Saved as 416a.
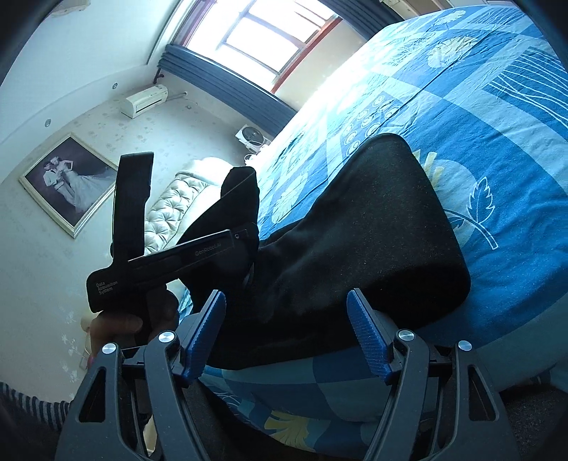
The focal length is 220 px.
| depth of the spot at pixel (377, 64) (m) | 0.481 |
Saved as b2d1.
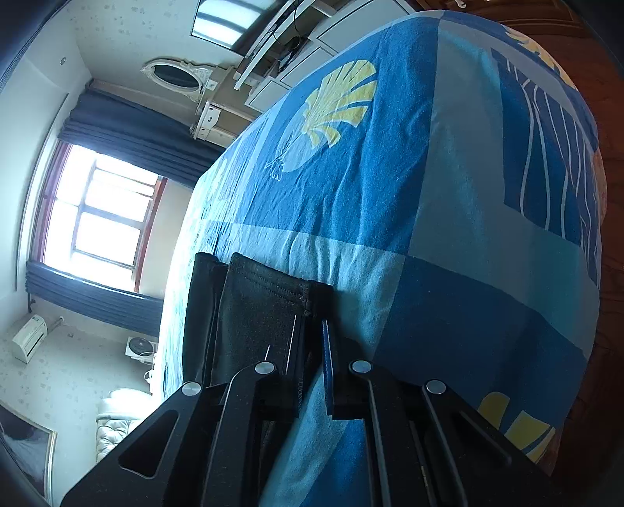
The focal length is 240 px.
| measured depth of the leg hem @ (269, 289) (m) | 0.157 |
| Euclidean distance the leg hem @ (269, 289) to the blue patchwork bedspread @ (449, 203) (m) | 0.120 |
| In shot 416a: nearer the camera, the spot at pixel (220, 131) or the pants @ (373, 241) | pants @ (373, 241) |
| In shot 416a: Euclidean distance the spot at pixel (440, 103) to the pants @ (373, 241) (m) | 0.215 |
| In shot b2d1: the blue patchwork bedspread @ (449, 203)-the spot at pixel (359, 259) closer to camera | blue patchwork bedspread @ (449, 203) |
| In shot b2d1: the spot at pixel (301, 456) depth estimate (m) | 0.099 |
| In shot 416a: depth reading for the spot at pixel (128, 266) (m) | 0.114 |
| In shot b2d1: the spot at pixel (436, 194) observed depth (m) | 0.087 |
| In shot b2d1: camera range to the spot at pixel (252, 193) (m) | 0.258 |
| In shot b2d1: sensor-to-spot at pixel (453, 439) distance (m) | 0.043 |
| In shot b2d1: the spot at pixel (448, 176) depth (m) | 0.083 |
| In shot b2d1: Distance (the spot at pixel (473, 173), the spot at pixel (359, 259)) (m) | 0.064 |
